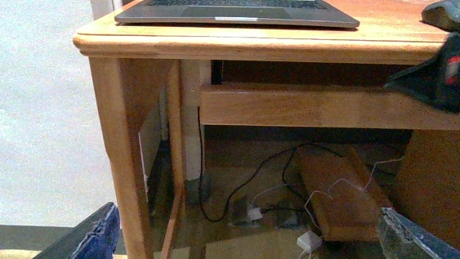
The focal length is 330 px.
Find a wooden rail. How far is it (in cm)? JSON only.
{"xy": [309, 106], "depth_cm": 38.6}
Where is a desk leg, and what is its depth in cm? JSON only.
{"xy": [125, 178], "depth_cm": 48.5}
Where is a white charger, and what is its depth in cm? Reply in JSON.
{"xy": [310, 239], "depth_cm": 104.4}
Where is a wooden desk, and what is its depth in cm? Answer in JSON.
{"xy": [284, 39], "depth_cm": 35.9}
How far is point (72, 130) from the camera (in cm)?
76.0
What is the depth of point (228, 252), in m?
1.023
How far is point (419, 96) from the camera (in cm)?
33.9
